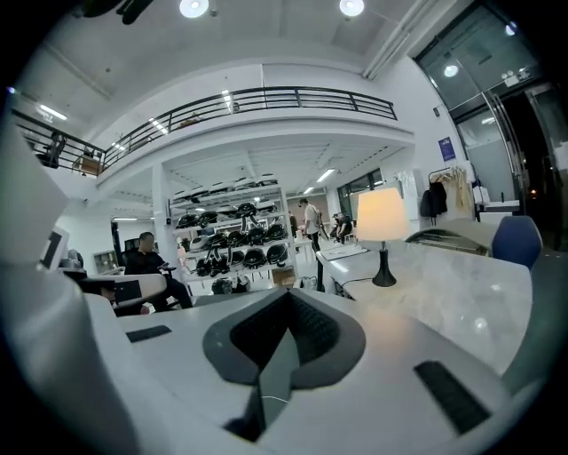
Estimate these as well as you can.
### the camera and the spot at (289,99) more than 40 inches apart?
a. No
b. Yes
b

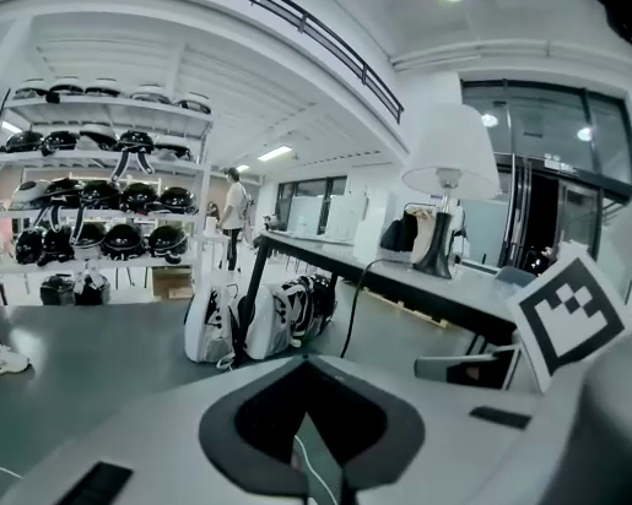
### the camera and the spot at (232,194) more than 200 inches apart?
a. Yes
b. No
b

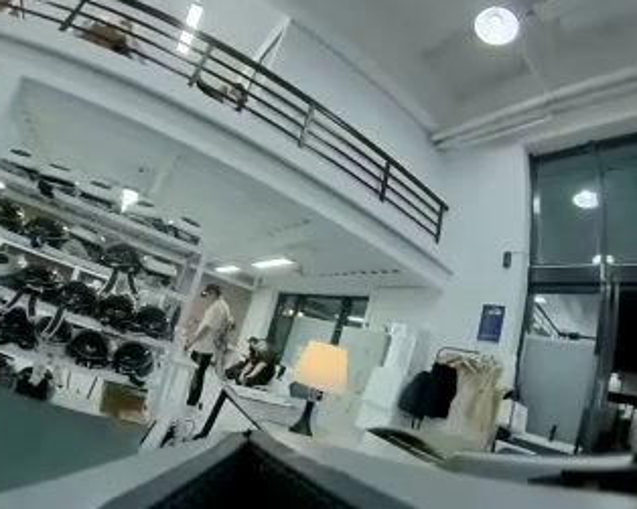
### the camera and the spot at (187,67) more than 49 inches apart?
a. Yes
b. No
a

